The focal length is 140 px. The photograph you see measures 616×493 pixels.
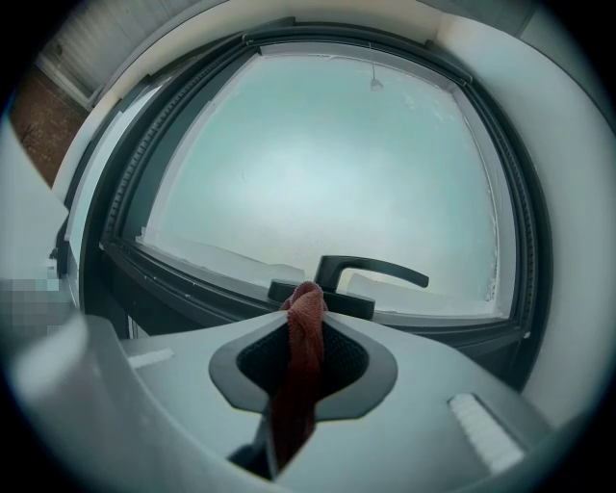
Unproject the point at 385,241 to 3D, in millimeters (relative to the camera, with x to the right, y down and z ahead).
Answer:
(107, 0, 188)

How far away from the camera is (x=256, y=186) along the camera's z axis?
0.691ft

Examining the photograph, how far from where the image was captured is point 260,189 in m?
0.21

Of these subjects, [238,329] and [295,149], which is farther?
[295,149]

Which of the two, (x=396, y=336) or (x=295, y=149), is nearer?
(x=396, y=336)

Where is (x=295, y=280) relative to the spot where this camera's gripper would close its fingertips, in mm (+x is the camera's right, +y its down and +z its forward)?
(-10, -3, 73)

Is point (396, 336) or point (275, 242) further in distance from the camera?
point (275, 242)

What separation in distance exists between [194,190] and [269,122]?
7.51 inches

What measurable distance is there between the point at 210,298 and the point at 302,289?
3.92 inches

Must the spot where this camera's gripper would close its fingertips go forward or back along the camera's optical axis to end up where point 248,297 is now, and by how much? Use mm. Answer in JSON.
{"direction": "forward", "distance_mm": 33}

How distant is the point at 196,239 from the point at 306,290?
0.21 metres

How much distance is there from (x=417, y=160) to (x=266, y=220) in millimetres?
283

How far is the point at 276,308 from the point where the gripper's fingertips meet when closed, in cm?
3.6

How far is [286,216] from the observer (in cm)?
20.0

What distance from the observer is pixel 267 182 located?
0.691 ft

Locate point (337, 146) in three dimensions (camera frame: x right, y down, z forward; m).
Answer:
(0.048, -0.157, 0.215)

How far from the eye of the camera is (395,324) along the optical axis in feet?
0.45

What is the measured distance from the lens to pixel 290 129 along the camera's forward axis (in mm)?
227

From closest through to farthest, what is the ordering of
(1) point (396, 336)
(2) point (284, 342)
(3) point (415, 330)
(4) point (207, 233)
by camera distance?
(1) point (396, 336), (2) point (284, 342), (3) point (415, 330), (4) point (207, 233)

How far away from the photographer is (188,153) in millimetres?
237

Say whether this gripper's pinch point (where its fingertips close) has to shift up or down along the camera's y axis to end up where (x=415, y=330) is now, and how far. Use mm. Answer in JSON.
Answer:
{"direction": "down", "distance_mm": 44}

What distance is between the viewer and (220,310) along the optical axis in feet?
0.39

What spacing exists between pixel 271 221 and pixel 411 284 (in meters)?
0.22

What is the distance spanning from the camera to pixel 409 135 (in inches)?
8.53

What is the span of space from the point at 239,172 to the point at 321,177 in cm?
13.8

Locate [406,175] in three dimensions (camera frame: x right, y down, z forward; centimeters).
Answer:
(16.3, -10.9, 20.3)

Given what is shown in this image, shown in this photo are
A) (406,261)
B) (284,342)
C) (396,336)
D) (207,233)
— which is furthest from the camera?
(207,233)
